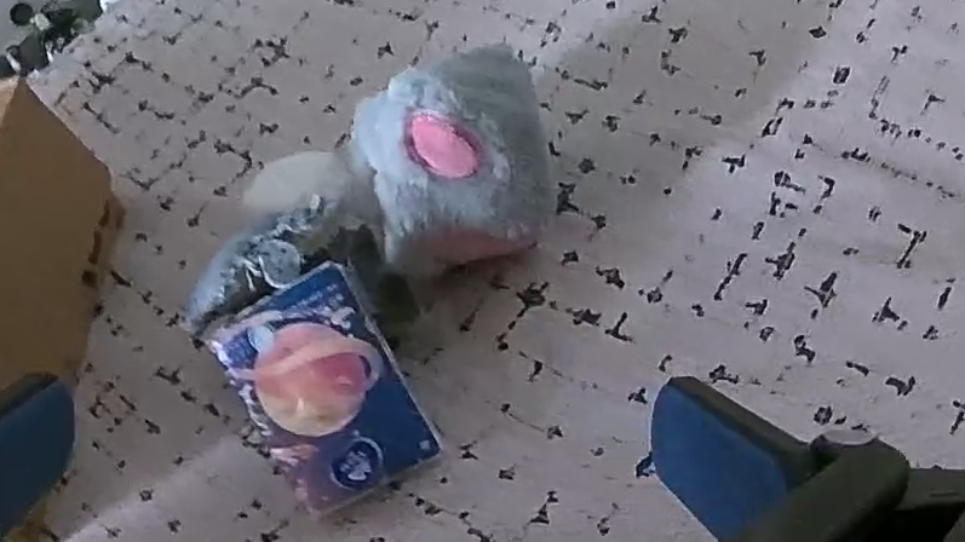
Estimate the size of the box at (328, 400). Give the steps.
True size ≈ 7.3 cm
Edge pixels: (271, 295), (378, 489)
Apparent size = sqrt((378 - 271)^2 + (489 - 295)^2) = 222 px
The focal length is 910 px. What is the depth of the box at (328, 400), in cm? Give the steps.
Distance from the camera = focal length * true size / apparent size = 910 * 7.3 / 222 = 29.9 cm
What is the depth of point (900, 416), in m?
0.237
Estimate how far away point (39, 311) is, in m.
0.373
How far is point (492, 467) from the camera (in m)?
0.285
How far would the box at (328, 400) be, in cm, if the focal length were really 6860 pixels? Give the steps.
Distance from the camera = focal length * true size / apparent size = 6860 * 7.3 / 222 = 225.6 cm
